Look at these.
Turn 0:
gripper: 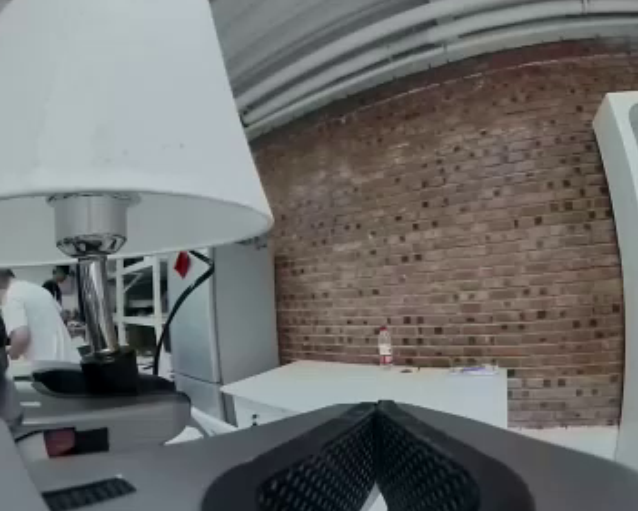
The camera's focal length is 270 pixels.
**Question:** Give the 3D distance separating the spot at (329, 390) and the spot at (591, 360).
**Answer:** 1245 mm

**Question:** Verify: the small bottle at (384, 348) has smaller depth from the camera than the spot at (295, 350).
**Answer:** yep

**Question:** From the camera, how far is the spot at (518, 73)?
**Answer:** 1124 mm

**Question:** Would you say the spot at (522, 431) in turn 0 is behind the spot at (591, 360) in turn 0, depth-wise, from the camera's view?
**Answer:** yep

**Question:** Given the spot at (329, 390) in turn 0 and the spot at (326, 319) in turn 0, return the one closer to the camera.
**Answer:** the spot at (329, 390) in turn 0

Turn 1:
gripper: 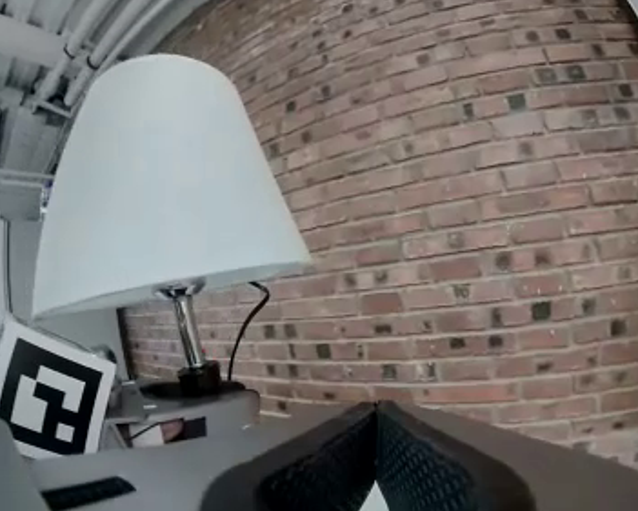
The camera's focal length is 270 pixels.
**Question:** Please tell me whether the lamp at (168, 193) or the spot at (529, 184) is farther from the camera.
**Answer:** the spot at (529, 184)

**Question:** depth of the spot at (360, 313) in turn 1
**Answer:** 642 mm

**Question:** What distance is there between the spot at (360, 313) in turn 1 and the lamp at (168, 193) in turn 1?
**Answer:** 562 mm

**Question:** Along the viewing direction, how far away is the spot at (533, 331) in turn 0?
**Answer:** 1022 mm

